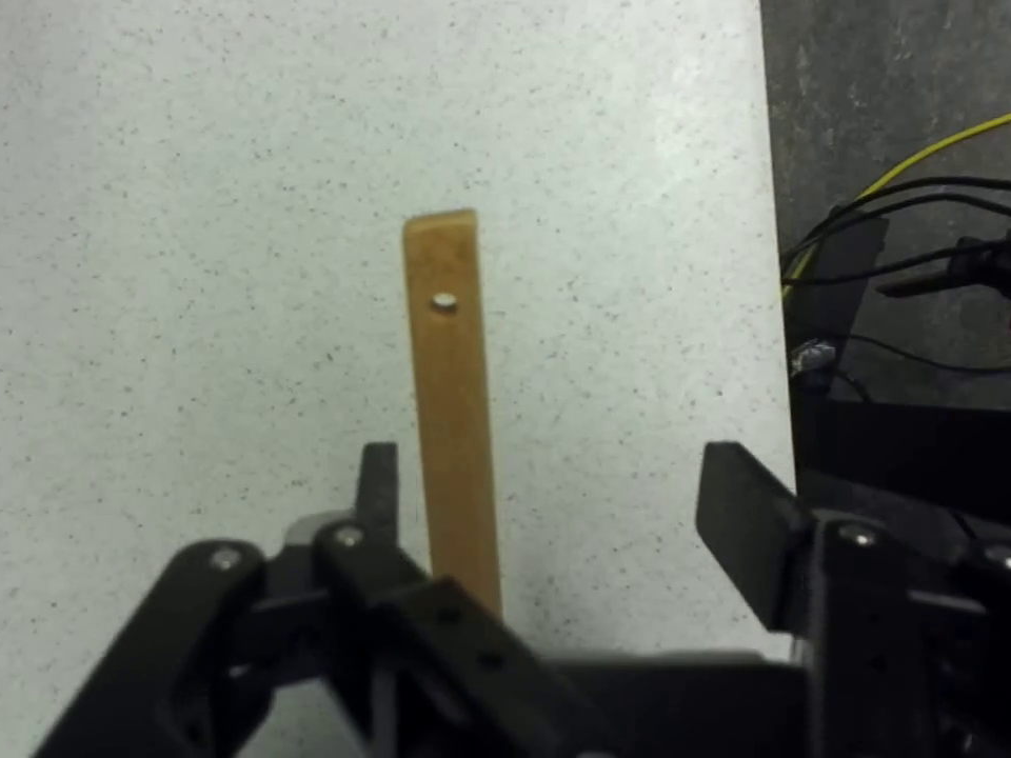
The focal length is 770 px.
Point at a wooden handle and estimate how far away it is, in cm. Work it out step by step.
Location: (443, 301)
Edges: (418, 417), (488, 412)
Apparent span = √((488 − 418)² + (417 − 412)²) = 70 px
Physical span ≈ 1.3 cm
Distance = focal length × physical span / apparent span = 770 × 1.3 / 70 = 14.3 cm
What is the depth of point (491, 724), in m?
0.075
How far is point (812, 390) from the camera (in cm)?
105.2
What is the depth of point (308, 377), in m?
0.300
